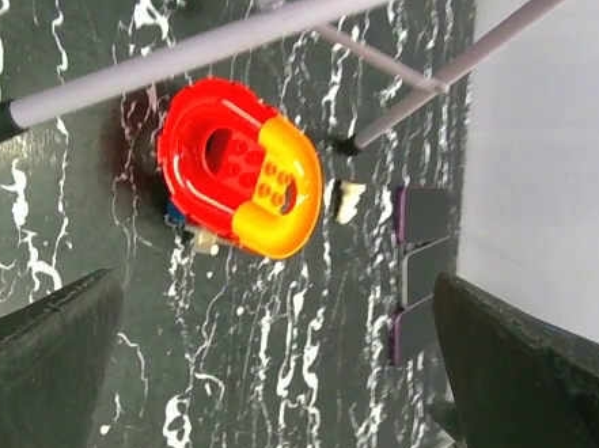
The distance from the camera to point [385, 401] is 66 cm.
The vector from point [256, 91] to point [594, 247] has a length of 57 cm.
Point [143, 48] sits 33 cm from the camera.
